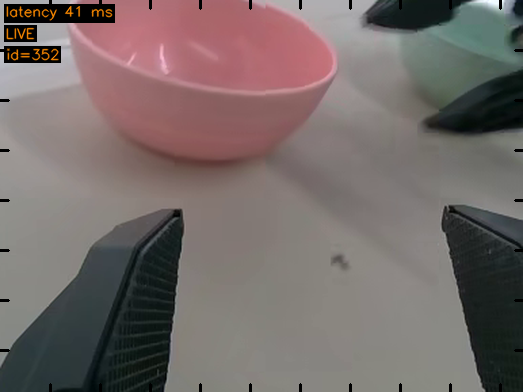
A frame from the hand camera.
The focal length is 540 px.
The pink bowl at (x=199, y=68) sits thirty-four centimetres from the camera.
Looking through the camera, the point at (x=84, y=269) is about eight centimetres away.
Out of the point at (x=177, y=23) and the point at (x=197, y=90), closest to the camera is the point at (x=197, y=90).
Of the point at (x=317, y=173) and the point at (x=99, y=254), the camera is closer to the point at (x=99, y=254).
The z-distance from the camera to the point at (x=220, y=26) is thirty-four centimetres.
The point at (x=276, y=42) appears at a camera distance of thirty-three centimetres.
